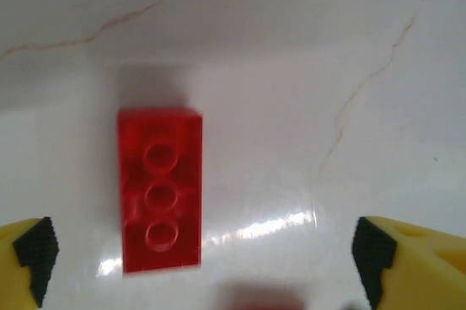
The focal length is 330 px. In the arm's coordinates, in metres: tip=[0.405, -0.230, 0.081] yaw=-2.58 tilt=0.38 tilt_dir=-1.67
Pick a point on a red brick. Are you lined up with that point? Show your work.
Red brick: pixel (160, 189)
Where the gripper would land: (178, 185)
Error right in the image ≈ -0.007 m
Error up in the image ≈ -0.002 m
Image right, in the arm's axes = (cos(yaw), sin(yaw)) = (cos(-2.58), sin(-2.58)) = (-0.846, -0.533)
Image up, in the arm's axes = (-sin(yaw), cos(yaw)) = (0.533, -0.846)
Move = error right × image right + error up × image up = -0.007 × (-0.846, -0.533) + (-0.002) × (0.533, -0.846) = (0.005, 0.005) m
New position = tip + move = (0.405, -0.230) + (0.005, 0.005) = (0.410, -0.225) m
Length of the move = √(0.005² + 0.005²) = 0.007 m
Lined up (within 0.02 m)? 0.007 < 0.02, so yes
